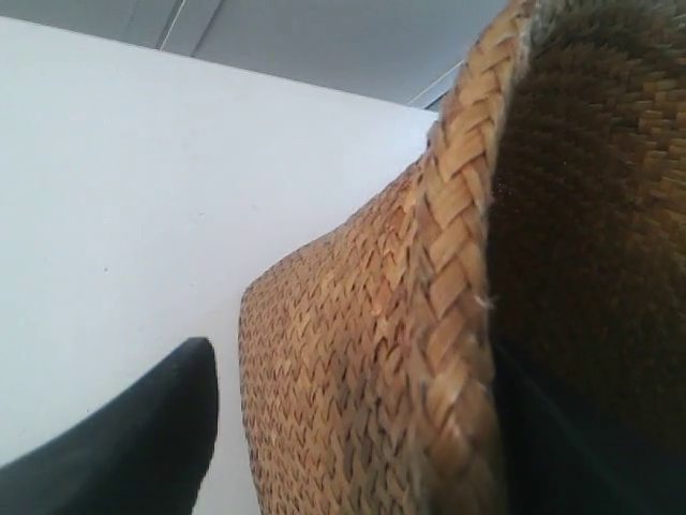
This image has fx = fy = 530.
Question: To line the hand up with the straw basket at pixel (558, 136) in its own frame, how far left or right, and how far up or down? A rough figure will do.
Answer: 10 cm to the right and 3 cm up

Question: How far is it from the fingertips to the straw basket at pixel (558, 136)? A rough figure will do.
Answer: 18 cm

